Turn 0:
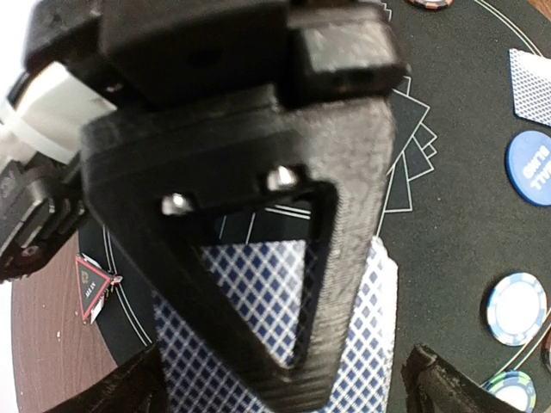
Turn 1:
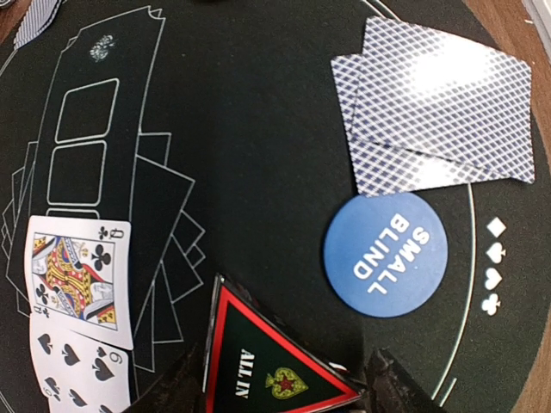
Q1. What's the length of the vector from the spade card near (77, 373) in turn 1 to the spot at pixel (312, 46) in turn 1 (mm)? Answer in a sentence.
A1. The distance from the spade card near (77, 373) in turn 1 to the spot at pixel (312, 46) in turn 1 is 208mm.

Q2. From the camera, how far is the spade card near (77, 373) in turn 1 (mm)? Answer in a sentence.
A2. In camera coordinates, the spade card near (77, 373) in turn 1 has a depth of 118mm.

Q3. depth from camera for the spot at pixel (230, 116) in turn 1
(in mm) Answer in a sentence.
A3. Along the camera's viewing axis, the spot at pixel (230, 116) in turn 1 is 115mm out.

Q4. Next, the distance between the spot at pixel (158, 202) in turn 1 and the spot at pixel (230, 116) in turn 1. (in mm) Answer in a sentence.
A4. The straight-line distance between the spot at pixel (158, 202) in turn 1 and the spot at pixel (230, 116) in turn 1 is 48mm.

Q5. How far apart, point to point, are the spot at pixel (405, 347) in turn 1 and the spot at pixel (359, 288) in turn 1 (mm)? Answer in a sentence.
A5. A string stretched from the spot at pixel (405, 347) in turn 1 to the spot at pixel (359, 288) in turn 1 would measure 33mm.

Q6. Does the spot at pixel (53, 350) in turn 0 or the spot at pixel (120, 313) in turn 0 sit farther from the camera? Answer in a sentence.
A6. Of the pair the spot at pixel (53, 350) in turn 0 and the spot at pixel (120, 313) in turn 0, the one farther out is the spot at pixel (53, 350) in turn 0.

